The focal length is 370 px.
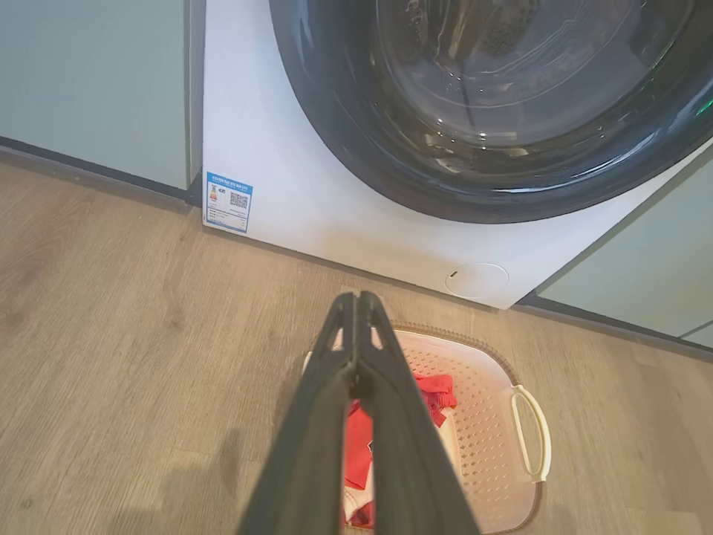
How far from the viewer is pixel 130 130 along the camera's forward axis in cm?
49.1

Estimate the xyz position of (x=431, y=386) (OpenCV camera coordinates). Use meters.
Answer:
(0.111, 0.177, 0.543)

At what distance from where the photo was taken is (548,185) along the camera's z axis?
17.47 inches

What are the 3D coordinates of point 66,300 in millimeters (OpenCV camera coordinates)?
(-411, 47, 516)

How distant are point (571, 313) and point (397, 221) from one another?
0.47 metres

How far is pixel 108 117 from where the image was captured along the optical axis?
1.568 ft

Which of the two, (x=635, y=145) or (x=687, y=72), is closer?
(x=687, y=72)

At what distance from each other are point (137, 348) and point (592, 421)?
0.80m

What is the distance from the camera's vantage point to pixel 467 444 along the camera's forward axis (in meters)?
0.53

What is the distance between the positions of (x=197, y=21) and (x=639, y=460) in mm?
987

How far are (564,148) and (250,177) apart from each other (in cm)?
41.2

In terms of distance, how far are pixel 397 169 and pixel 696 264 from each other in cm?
58.1

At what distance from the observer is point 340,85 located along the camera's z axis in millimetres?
387

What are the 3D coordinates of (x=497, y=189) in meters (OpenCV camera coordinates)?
(0.180, -0.100, 0.457)

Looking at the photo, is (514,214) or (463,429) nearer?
(514,214)

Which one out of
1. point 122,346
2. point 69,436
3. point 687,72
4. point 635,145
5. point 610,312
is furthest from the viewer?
point 610,312

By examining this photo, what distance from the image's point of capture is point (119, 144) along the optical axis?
51.2cm

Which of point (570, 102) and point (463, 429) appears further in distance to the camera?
point (463, 429)

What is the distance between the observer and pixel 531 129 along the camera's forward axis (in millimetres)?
428

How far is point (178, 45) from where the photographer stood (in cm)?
39.4

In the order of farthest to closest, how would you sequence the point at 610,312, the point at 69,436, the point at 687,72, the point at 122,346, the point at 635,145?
the point at 610,312 → the point at 122,346 → the point at 69,436 → the point at 635,145 → the point at 687,72

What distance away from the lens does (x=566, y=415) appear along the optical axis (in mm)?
674

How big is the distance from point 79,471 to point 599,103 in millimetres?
715
